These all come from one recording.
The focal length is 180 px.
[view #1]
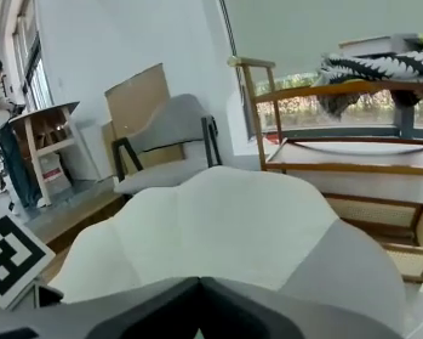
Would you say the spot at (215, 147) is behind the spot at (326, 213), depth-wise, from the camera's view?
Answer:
yes
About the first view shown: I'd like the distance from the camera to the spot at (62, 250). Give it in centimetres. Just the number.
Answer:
91.8
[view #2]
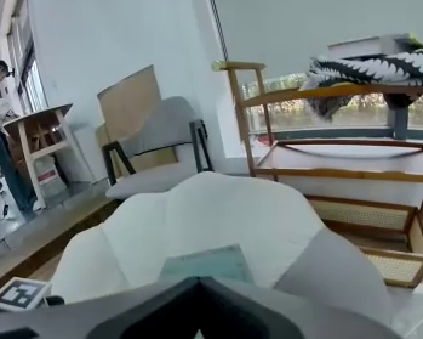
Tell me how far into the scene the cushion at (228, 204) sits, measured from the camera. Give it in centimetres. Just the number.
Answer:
51.6
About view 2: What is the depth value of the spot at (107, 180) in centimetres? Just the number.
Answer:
164.6
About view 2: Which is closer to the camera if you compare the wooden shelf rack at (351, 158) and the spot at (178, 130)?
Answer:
wooden shelf rack at (351, 158)
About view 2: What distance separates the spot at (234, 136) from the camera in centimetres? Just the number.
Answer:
115.3
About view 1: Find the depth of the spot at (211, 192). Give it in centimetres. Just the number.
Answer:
55.6
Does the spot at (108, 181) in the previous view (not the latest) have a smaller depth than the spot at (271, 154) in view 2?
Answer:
no
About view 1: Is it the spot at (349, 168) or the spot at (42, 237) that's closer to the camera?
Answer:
spot at (349, 168)
